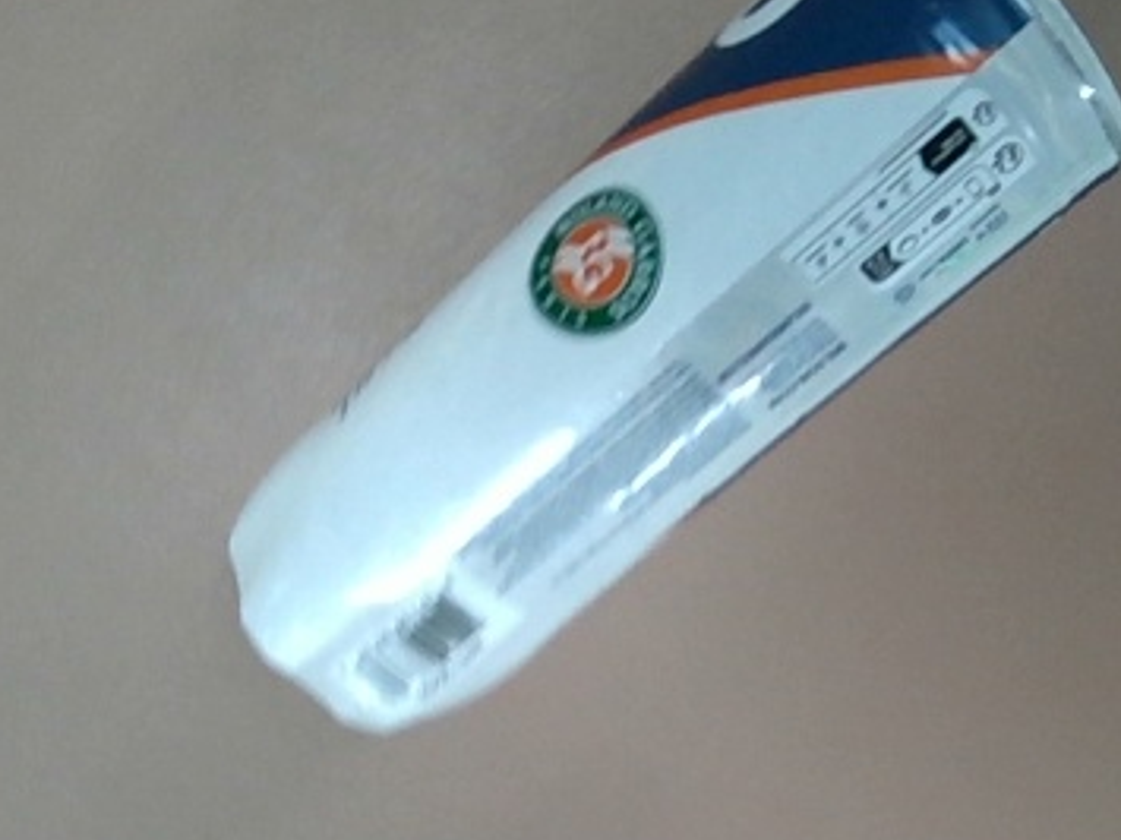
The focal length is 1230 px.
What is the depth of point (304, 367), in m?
0.315
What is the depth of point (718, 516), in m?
0.332
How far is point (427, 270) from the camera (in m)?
0.304
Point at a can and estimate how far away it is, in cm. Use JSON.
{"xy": [907, 105], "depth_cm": 21.8}
